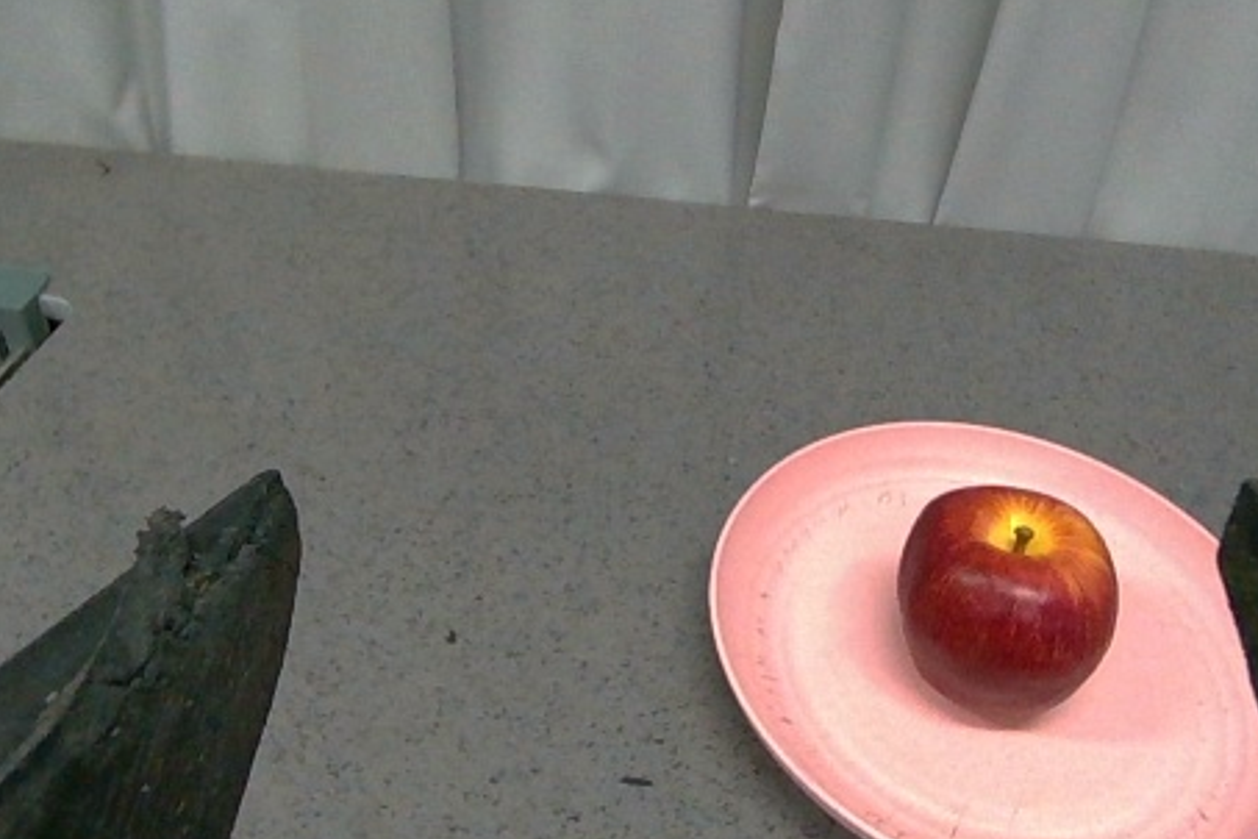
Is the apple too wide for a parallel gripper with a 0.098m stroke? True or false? false
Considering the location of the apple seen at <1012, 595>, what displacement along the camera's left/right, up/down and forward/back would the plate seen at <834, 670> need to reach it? 0.053m to the right, 0.042m up and 0.051m back
